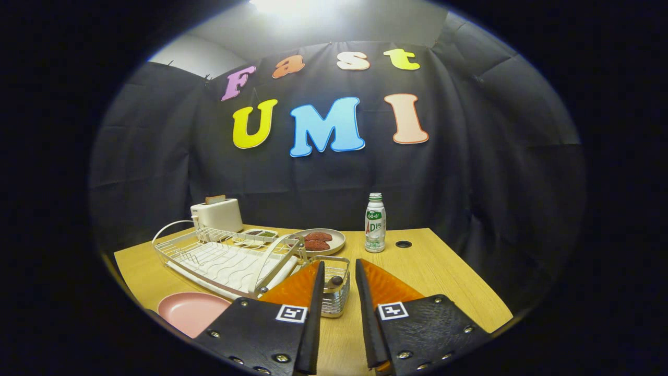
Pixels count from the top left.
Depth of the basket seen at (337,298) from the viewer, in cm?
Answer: 20.4 centimeters
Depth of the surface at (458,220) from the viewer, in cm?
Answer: 63.1 centimeters
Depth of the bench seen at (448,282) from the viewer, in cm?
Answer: 25.8 centimeters
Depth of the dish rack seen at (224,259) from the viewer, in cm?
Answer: 37.6 centimeters
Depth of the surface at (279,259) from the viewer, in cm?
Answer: 41.6 centimeters
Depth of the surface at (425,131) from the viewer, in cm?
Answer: 61.2 centimeters
